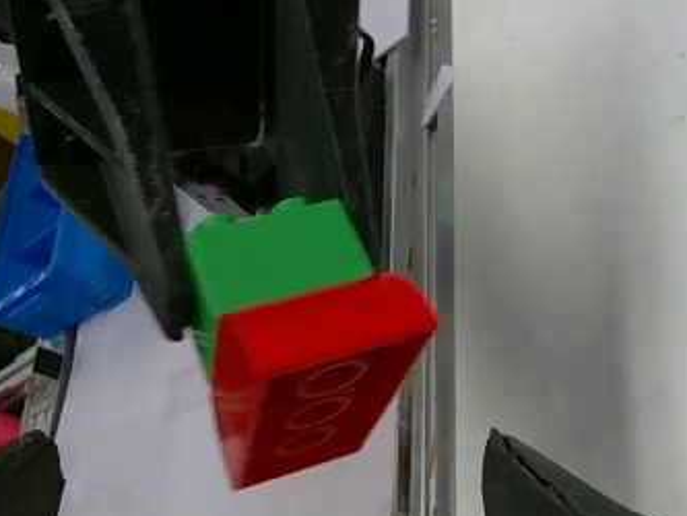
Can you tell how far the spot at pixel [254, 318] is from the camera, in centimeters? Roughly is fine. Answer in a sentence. From the viewpoint of this photo, the spot at pixel [254, 318] is 14 centimeters away.
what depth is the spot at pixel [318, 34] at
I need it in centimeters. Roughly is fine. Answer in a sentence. The spot at pixel [318, 34] sits 18 centimeters from the camera.
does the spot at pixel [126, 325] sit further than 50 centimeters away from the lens Yep
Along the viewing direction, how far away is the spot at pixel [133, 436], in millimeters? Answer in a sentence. The distance between the lens and the spot at pixel [133, 436] is 676 millimeters.
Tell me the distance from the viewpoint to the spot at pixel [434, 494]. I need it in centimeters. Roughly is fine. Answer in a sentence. From where the picture was taken, the spot at pixel [434, 494] is about 40 centimeters away.
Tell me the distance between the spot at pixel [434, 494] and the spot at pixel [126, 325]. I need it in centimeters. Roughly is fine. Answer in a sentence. The real-world distance between the spot at pixel [434, 494] and the spot at pixel [126, 325] is approximately 46 centimeters.
